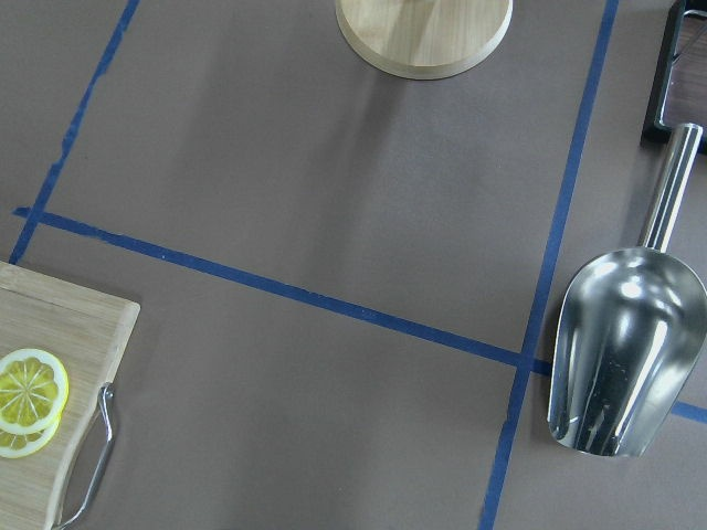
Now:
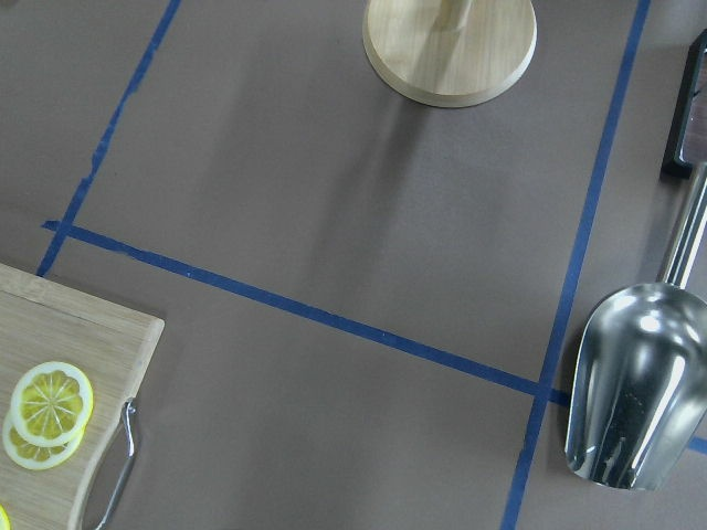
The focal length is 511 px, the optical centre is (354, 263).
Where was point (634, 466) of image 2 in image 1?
[618, 433]
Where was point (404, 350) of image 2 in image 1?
[385, 326]
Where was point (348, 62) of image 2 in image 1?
[321, 36]
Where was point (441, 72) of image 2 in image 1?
[416, 43]
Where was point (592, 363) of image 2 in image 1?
[573, 332]
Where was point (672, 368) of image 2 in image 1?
[654, 333]
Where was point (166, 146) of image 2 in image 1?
[137, 127]
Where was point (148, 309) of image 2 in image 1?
[122, 293]
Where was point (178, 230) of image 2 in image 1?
[151, 212]
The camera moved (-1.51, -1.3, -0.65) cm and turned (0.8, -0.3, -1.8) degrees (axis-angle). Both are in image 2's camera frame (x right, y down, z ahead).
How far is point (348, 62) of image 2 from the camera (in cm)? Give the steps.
Match in image 1: (321, 36)
Lens distortion: small
With the camera's turn undone = (321, 36) rotated by (-0.8, 0.3, 1.8) degrees = (331, 44)
Parallax in y = 44 - 62 = -18 px
Pixels from centre = 44 - 263 = -219 px
Depth = (focal length · move down - pixels from centre · move ahead) / parallax = (511 · (-1.3) - (-219) · (-0.65)) / (-18) = (-664.3 - 142.35) / (-18) = -806.65 / (-18) = 44.8 cm
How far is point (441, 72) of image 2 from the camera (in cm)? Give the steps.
Match in image 1: (416, 43)
Lens distortion: small
With the camera's turn undone = (416, 43) rotated by (-0.8, 0.3, 1.8) degrees = (425, 53)
Parallax in y = 53 - 72 = -19 px
Pixels from centre = 53 - 263 = -210 px
Depth = (focal length · move down - pixels from centre · move ahead) / parallax = (511 · (-1.3) - (-210) · (-0.65)) / (-19) = (-664.3 - 136.5) / (-19) = -800.8 / (-19) = 42.1 cm
